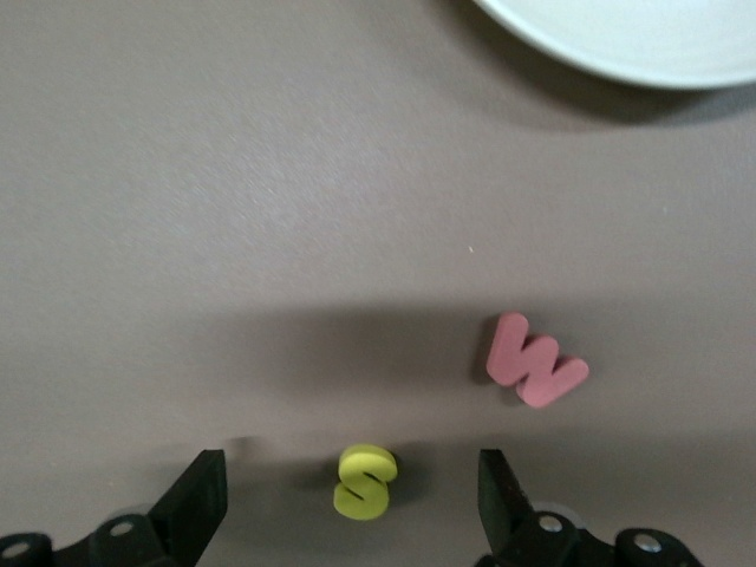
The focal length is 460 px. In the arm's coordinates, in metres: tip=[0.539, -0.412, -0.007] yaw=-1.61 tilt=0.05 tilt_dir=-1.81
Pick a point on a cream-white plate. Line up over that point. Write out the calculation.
Cream-white plate: at (667, 44)
Going straight down, the gripper lands at: (352, 461)
Offset right in the image: about 0.105 m
Offset up in the image: about 0.140 m
Image right, in the arm's axes = (cos(yaw), sin(yaw)) = (cos(-1.61), sin(-1.61)) = (-0.039, -0.999)
Image up, in the arm's axes = (-sin(yaw), cos(yaw)) = (0.999, -0.039)
Move = offset right * image right + offset up * image up = 0.105 * (-0.039, -0.999) + 0.140 * (0.999, -0.039) = (0.136, -0.110) m
Target = tip + move = (0.539, -0.412) + (0.136, -0.110) = (0.675, -0.522) m
Length of the move = sqrt(0.136^2 + (-0.110)^2) = 0.175 m
Lined up already (within 0.02 m)? 0.175 >= 0.02, so no
